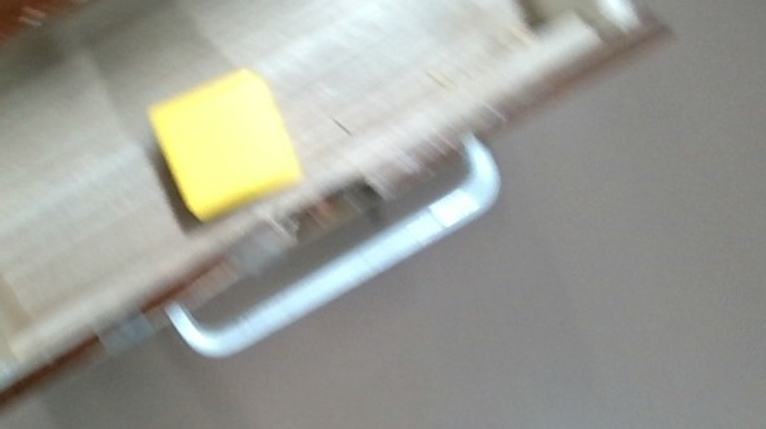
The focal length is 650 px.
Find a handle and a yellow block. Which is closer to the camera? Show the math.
Handle: pixel (470, 198), depth ≈ 30.3 cm
Yellow block: pixel (222, 135), depth ≈ 26.8 cm
Comparison: 26.8 < 30.3
Answer: yellow block
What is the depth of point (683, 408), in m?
0.481
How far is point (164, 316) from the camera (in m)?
0.256
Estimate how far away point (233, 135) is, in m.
0.268
